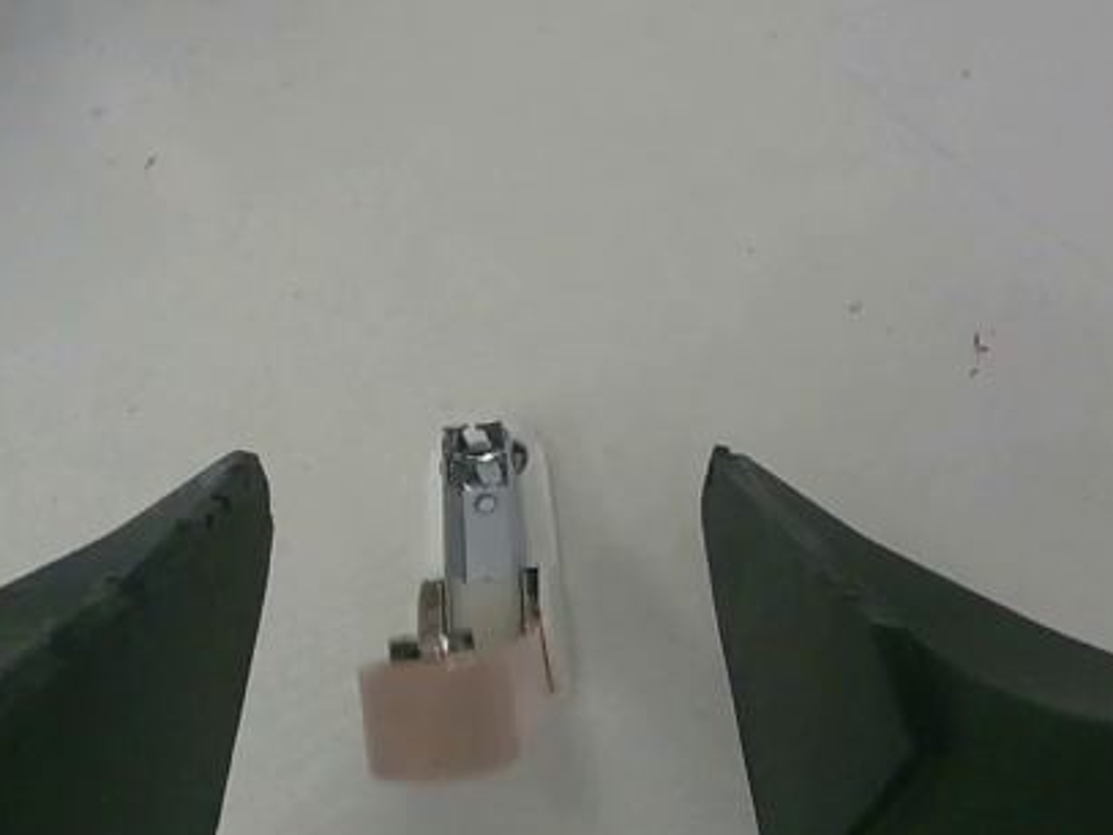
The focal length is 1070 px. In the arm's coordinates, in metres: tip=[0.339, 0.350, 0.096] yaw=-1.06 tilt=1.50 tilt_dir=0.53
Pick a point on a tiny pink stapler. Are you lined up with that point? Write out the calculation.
Tiny pink stapler: at (481, 604)
Going straight down, the gripper lands at: (568, 664)
Gap right in the picture ≈ -0.014 m
Gap up in the picture ≈ 0.007 m
Picture right, in the arm's axes = (cos(yaw), sin(yaw)) = (cos(-1.06), sin(-1.06)) = (0.489, -0.872)
Picture up, in the arm's axes = (-sin(yaw), cos(yaw)) = (0.872, 0.489)
Move = gap right * picture right + gap up * picture up = -0.014 * (0.489, -0.872) + 0.007 * (0.872, 0.489) = (-0.001, 0.016) m
Target = tip + move = (0.339, 0.350) + (-0.001, 0.016) = (0.338, 0.366) m
Length of the move = sqrt((-0.001)^2 + 0.016^2) = 0.016 m
Lined up (within 0.02 m)? 0.016 < 0.02, so yes
